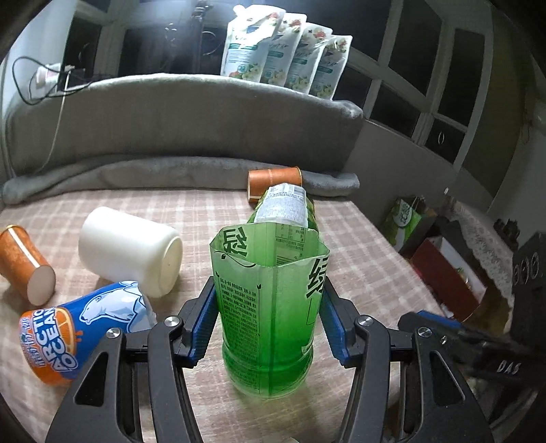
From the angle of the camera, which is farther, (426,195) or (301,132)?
(426,195)

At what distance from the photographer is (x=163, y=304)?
177 mm

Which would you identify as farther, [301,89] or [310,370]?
[301,89]

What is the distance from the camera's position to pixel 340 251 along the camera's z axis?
11.93 inches

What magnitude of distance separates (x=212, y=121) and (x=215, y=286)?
31.7cm

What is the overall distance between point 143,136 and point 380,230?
74.6 cm

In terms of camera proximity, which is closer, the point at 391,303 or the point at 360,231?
the point at 391,303

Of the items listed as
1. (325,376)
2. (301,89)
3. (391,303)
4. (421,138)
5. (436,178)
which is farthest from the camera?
(421,138)

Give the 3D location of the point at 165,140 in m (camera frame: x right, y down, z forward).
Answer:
(-0.182, -0.152, 0.316)

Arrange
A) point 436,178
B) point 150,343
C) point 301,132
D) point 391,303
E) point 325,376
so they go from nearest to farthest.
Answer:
point 150,343, point 325,376, point 391,303, point 301,132, point 436,178

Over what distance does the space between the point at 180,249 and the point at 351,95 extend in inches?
55.13

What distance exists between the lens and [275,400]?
129mm

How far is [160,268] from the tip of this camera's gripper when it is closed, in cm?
9.1

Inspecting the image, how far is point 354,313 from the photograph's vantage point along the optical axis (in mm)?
83

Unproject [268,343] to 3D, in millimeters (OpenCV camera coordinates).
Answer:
(0, 56, 90)

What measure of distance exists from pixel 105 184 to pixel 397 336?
42.5 cm

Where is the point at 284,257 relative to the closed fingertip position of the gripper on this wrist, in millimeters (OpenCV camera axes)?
(10, -15, 5)

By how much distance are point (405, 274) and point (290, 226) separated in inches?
10.69

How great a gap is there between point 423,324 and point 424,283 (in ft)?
2.10

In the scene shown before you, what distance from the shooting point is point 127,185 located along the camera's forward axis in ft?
0.99

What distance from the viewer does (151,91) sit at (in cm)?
25.2

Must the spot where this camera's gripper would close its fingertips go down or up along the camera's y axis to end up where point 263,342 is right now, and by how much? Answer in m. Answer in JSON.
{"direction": "down", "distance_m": 0.020}

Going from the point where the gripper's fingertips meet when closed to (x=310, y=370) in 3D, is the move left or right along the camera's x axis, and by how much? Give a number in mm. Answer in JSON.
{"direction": "right", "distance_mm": 38}

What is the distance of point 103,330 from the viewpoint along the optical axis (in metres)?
0.09

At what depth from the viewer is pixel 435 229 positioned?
0.65 metres

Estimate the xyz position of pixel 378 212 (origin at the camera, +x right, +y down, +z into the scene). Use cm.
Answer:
(36.1, -4.7, 62.7)

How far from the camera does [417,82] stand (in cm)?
105.0
